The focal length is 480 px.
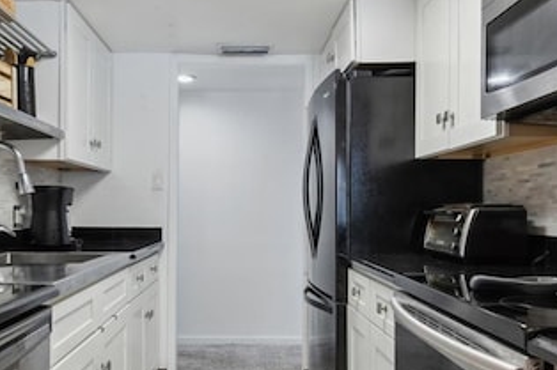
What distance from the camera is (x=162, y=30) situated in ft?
9.16

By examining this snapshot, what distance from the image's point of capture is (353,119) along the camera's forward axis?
229 centimetres

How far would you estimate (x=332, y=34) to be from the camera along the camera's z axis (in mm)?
2840

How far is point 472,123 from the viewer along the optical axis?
70.3 inches

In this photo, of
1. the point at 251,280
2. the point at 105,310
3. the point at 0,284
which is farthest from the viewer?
the point at 251,280

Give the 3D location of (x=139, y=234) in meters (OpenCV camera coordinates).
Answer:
(-0.94, 0.34, 3.09)

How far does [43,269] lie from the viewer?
1.54 meters

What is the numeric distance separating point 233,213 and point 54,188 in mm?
1952

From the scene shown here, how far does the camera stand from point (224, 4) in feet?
8.07

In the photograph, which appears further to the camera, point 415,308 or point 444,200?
point 444,200

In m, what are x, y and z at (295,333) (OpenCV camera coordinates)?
(0.13, 1.30, 4.08)

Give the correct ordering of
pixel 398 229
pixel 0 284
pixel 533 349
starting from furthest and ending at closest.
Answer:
pixel 398 229 > pixel 0 284 > pixel 533 349

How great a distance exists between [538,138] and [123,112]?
7.92ft

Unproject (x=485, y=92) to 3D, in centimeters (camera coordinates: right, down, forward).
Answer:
(65, -29, 162)

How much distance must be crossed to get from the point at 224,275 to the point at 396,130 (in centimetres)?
229

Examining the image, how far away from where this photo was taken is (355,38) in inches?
93.4

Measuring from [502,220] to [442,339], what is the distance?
890 millimetres

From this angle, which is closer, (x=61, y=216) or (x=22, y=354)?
(x=22, y=354)

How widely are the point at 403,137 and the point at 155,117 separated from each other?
5.44 feet

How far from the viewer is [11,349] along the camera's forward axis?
94cm

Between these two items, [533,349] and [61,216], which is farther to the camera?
[61,216]

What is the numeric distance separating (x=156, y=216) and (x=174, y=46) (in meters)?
1.10

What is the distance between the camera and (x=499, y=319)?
0.96m
